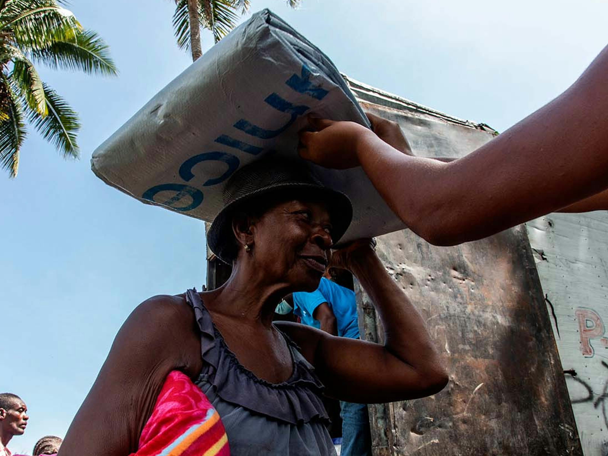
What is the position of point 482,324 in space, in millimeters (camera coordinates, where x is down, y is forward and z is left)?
(658, 4018, -1212)

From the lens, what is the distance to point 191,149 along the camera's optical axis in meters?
1.88

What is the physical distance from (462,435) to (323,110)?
8.04 feet

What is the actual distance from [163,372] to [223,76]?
837 millimetres

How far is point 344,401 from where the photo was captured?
3541 mm

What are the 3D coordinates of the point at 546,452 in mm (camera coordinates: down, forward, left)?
(1407, 3691, -1521)

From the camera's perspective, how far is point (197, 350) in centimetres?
172

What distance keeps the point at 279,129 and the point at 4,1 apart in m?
16.7

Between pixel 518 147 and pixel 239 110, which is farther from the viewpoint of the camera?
pixel 239 110

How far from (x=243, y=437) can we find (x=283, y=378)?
1.24ft

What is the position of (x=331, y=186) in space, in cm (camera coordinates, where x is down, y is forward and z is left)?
(-15, 219, -10)

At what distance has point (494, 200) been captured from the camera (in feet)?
3.65

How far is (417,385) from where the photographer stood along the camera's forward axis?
220 cm

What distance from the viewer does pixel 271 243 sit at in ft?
6.65

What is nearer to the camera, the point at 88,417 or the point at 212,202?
the point at 88,417

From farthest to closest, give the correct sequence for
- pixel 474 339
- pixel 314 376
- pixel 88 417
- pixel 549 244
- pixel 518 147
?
pixel 549 244 > pixel 474 339 > pixel 314 376 > pixel 88 417 > pixel 518 147

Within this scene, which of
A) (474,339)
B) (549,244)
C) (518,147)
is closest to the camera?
(518,147)

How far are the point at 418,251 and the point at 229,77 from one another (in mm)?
2732

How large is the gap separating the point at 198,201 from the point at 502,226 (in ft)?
4.21

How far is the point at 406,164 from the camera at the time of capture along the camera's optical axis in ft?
4.38

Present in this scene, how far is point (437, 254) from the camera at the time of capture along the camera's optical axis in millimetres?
4201

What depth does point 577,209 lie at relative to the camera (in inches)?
68.4

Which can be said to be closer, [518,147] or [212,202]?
[518,147]
